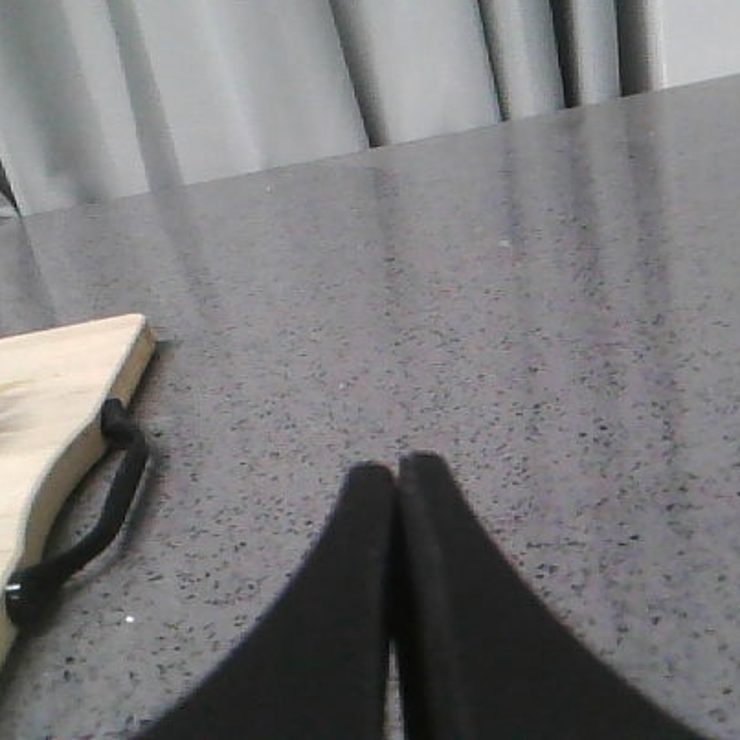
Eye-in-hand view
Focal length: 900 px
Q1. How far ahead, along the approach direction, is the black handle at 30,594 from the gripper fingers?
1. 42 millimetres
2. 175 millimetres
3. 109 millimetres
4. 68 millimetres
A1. 3

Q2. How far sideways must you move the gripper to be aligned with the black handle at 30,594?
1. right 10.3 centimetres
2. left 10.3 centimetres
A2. 2

